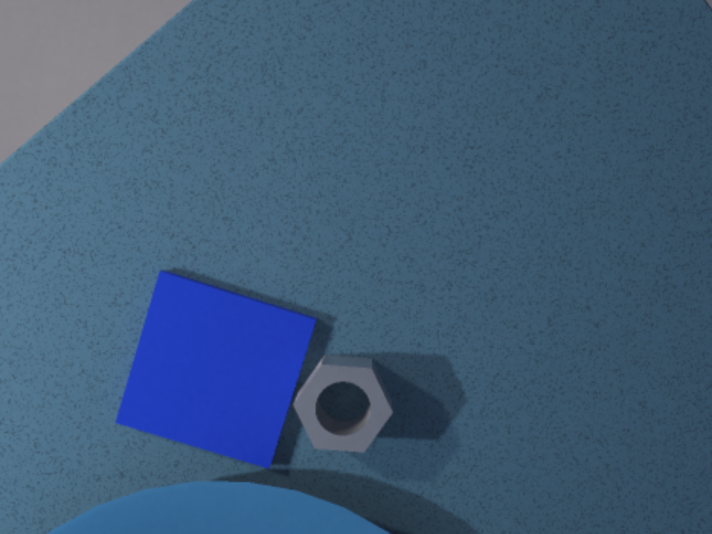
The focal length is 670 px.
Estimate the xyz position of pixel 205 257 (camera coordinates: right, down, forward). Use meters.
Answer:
(-0.070, -0.005, 0.312)

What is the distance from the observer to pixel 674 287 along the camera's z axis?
1.008 ft

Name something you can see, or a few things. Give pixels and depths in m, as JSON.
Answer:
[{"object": "tile", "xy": [215, 369], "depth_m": 0.310}, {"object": "nut", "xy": [331, 427], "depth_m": 0.303}]

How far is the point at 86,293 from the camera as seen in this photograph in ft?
1.033

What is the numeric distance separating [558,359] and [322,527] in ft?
0.443

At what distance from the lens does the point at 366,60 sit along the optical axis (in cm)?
30.3

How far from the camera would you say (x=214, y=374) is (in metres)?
0.311

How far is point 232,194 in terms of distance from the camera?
0.309m

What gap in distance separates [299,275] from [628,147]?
6.45 inches

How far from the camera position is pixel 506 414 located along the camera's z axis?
1.032 feet

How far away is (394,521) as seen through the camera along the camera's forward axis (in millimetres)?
320

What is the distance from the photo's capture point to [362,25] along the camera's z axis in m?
0.301

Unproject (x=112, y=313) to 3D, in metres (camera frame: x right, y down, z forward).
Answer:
(-0.113, 0.022, 0.315)

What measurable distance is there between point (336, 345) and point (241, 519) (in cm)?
9.0

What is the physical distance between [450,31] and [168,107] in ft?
0.433
